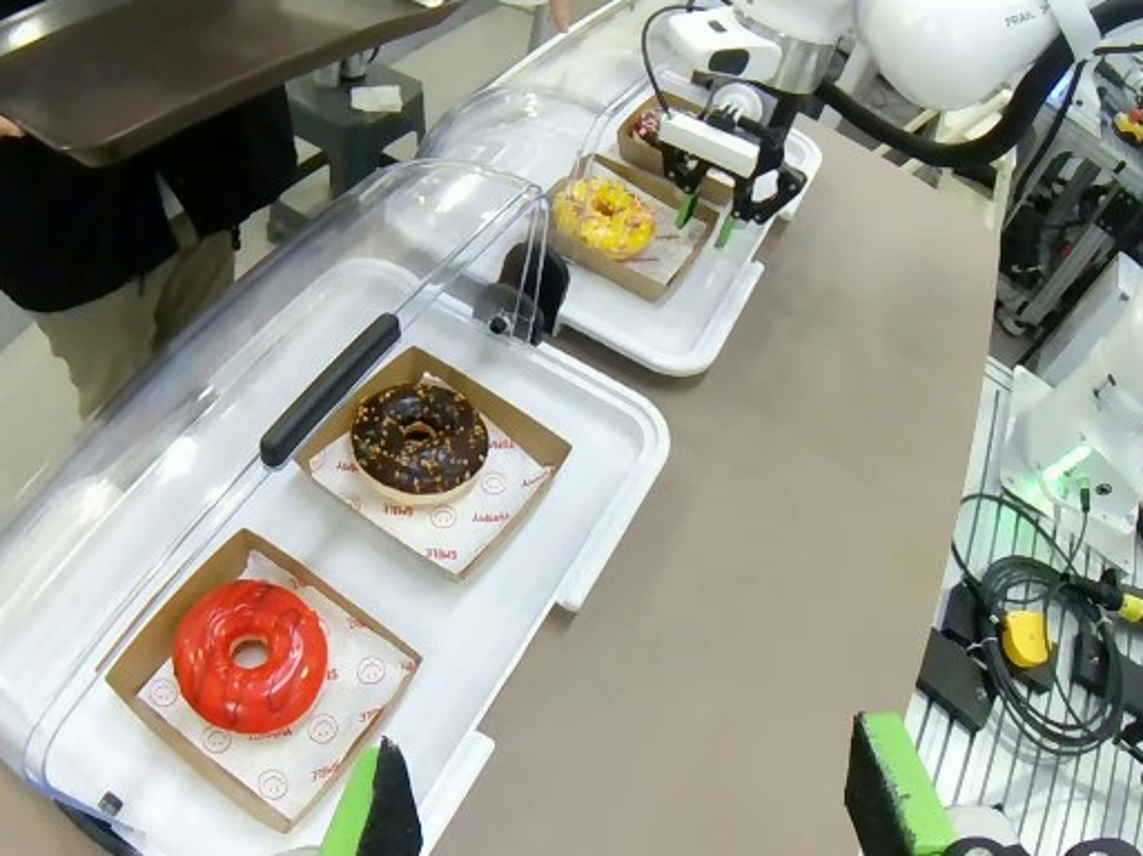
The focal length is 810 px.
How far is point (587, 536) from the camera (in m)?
0.550
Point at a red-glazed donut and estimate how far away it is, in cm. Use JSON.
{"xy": [239, 698], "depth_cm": 41.8}
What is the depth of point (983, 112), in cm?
140.1
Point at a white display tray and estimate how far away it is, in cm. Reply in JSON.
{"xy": [466, 629], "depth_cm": 50.0}
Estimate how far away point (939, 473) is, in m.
0.659
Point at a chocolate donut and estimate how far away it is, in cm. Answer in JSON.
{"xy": [417, 435], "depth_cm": 52.9}
